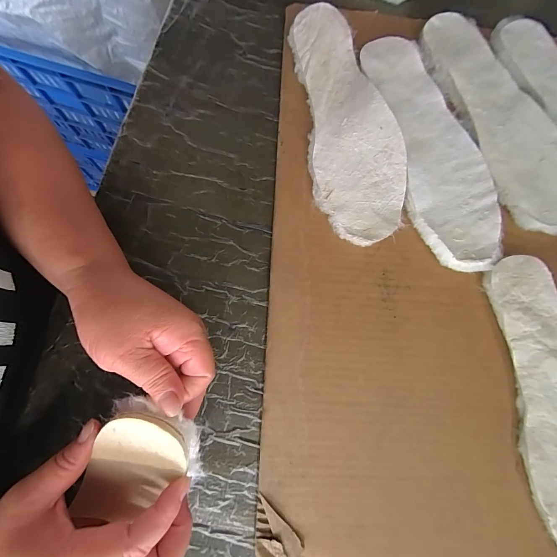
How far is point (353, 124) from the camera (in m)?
0.31
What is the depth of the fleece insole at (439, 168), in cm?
32.0
